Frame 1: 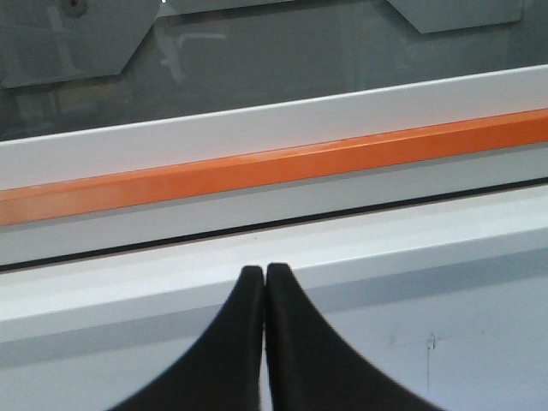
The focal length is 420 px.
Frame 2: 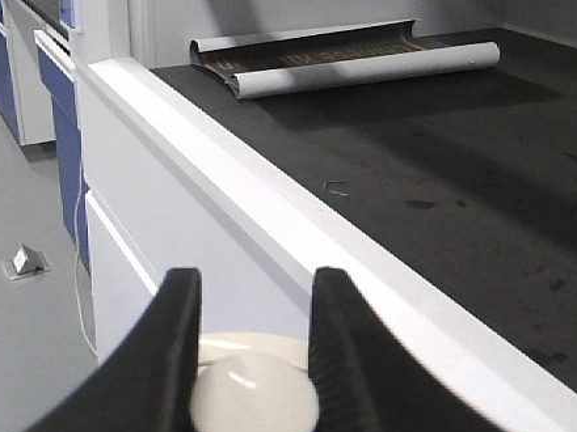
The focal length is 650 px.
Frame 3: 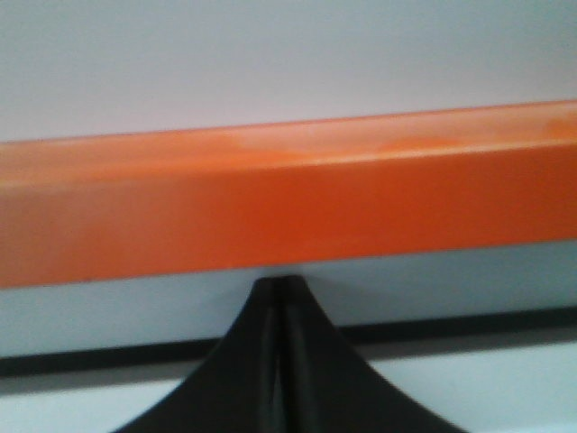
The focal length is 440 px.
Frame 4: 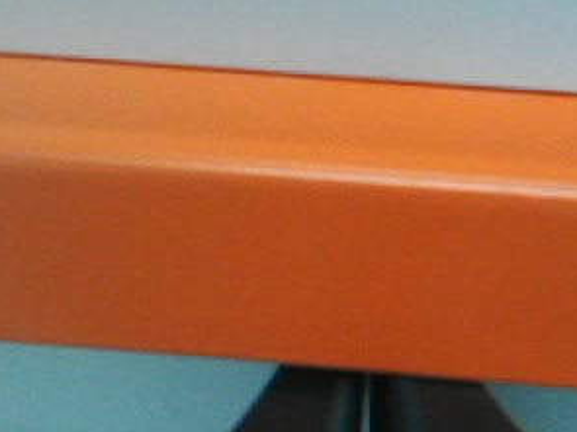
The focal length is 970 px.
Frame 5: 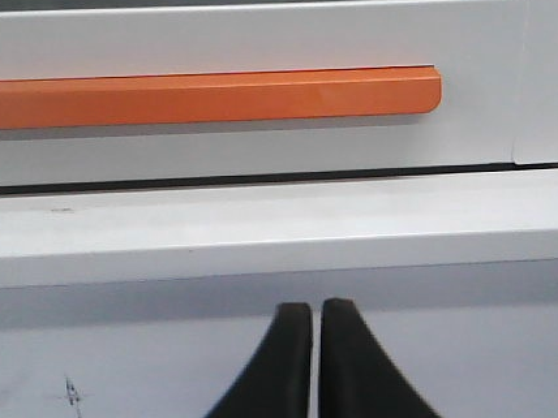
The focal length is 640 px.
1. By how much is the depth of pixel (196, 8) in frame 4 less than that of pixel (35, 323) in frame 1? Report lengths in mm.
195
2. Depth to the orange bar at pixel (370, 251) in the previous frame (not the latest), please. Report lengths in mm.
91
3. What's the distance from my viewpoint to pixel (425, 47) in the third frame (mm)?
92
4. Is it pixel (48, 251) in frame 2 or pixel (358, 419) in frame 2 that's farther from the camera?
pixel (48, 251) in frame 2
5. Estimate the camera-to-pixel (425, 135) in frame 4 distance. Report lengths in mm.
97
